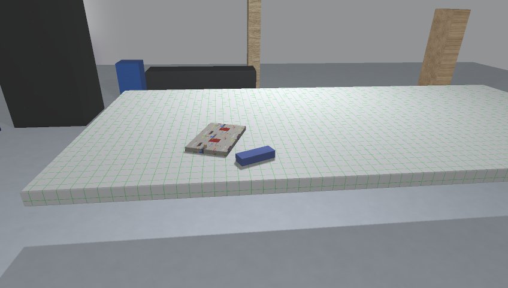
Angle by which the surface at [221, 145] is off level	0 degrees
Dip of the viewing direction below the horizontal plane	25 degrees
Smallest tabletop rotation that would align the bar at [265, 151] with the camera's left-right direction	31 degrees
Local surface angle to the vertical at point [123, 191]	0 degrees
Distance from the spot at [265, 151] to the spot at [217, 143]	4 inches
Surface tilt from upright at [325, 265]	90 degrees
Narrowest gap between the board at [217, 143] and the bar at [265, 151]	1 inch
